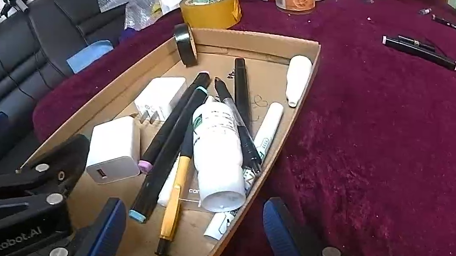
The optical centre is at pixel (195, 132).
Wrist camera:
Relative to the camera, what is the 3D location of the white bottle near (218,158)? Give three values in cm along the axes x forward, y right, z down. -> [16.6, 1.5, 1.7]
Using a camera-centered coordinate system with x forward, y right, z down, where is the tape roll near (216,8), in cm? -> [40.1, 3.5, -21.1]
